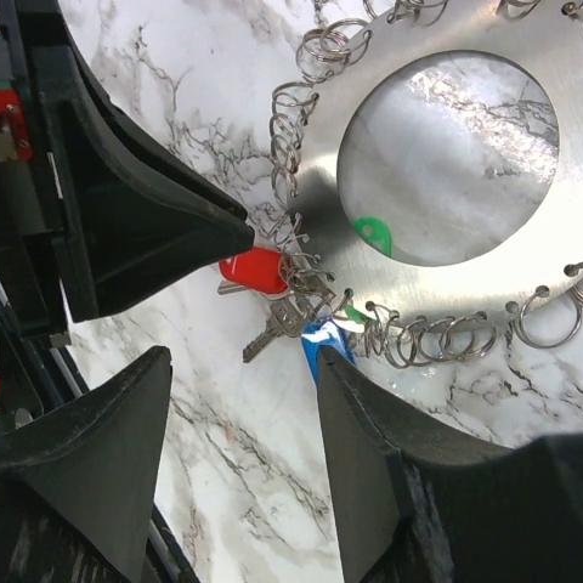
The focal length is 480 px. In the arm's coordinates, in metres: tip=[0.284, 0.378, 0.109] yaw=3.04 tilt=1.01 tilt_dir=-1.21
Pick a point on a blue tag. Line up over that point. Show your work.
Blue tag: at (318, 334)
Going straight down, the gripper lands at: (363, 333)
Gap right in the picture ≈ -0.021 m
Gap up in the picture ≈ -0.001 m
Picture right, in the arm's axes = (cos(yaw), sin(yaw)) = (cos(3.04), sin(3.04)) = (-0.995, 0.101)
Picture up, in the arm's axes = (-sin(yaw), cos(yaw)) = (-0.101, -0.995)
Move = gap right × picture right + gap up × picture up = -0.021 × (-0.995, 0.101) + (-0.001) × (-0.101, -0.995) = (0.021, -0.001) m
Target = tip + move = (0.284, 0.378) + (0.021, -0.001) = (0.305, 0.377) m
Length of the move = √(0.021² + (-0.001)²) = 0.021 m
Already lined up (within 0.02 m)? 0.021 ≥ 0.02, so no
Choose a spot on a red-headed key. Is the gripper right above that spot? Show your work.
Red-headed key: at (253, 270)
Going straight down, the gripper lands at: (363, 333)
Gap right in the picture ≈ -0.056 m
Gap up in the picture ≈ 0.030 m
Picture right, in the arm's axes = (cos(yaw), sin(yaw)) = (cos(3.04), sin(3.04)) = (-0.995, 0.101)
Picture up, in the arm's axes = (-sin(yaw), cos(yaw)) = (-0.101, -0.995)
Move = gap right × picture right + gap up × picture up = -0.056 × (-0.995, 0.101) + 0.030 × (-0.101, -0.995) = (0.053, -0.036) m
Target = tip + move = (0.284, 0.378) + (0.053, -0.036) = (0.337, 0.342) m
Length of the move = √(0.053² + (-0.036)²) = 0.064 m
Lined up (within 0.02 m)? 0.064 ≥ 0.02, so no
